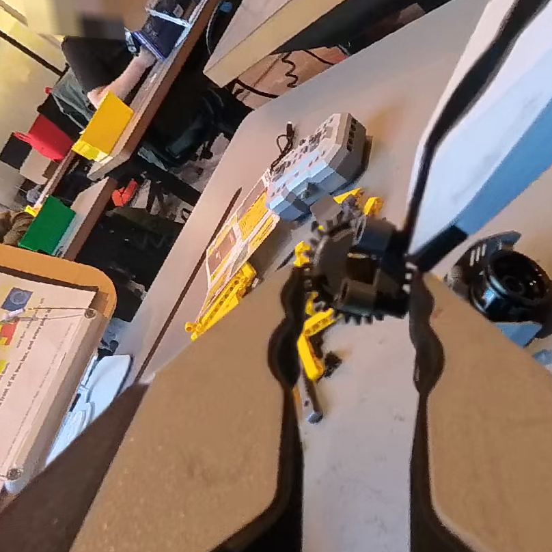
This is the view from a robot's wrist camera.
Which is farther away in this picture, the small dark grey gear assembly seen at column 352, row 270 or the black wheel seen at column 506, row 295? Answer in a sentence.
I'd go with the black wheel.

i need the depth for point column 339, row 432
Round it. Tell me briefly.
Approximately 30cm.

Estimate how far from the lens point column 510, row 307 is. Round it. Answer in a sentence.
It's about 21cm away.

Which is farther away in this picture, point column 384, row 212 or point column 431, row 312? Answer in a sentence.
I'd go with point column 384, row 212.

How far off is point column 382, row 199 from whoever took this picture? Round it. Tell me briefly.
Approximately 40cm.

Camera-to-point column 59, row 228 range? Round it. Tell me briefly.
214cm.

